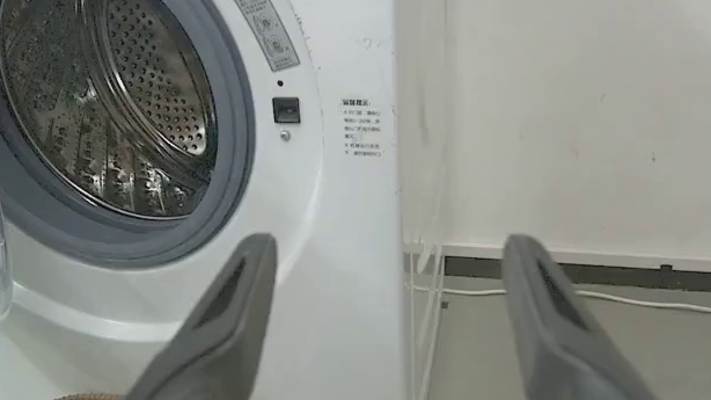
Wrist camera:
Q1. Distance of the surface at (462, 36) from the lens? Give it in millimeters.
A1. 920 mm from the camera.

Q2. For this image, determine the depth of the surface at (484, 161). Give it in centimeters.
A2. Roughly 99.4 cm from the viewpoint.

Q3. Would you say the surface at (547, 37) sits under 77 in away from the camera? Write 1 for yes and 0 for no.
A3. 1

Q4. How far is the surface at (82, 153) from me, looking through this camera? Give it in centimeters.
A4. The camera is 71.4 cm from the surface at (82, 153).

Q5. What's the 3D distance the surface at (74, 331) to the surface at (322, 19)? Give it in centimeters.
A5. approx 44.0 cm

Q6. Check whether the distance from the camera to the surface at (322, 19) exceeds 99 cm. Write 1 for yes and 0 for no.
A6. 0

